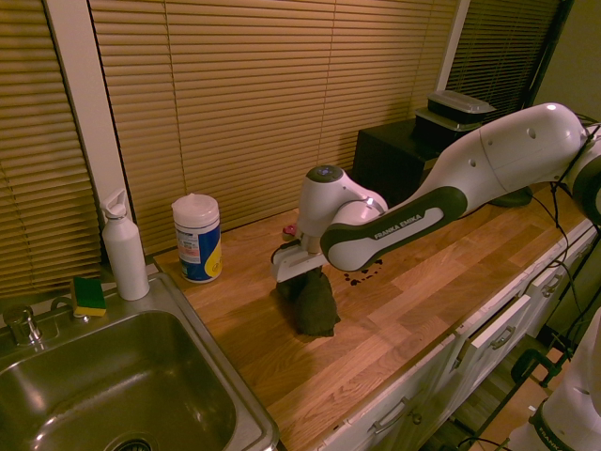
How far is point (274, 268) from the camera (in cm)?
80.2
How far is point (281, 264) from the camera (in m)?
0.783
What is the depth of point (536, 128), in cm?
50.0
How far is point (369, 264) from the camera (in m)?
0.649
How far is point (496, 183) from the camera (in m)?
0.548
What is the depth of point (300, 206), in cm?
74.3
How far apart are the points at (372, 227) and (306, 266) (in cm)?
26.4
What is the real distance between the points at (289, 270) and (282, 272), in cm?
1.9
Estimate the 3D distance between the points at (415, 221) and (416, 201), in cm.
3.1
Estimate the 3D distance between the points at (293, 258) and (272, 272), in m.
0.058
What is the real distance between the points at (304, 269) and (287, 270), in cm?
4.9
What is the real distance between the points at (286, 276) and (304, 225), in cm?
13.4
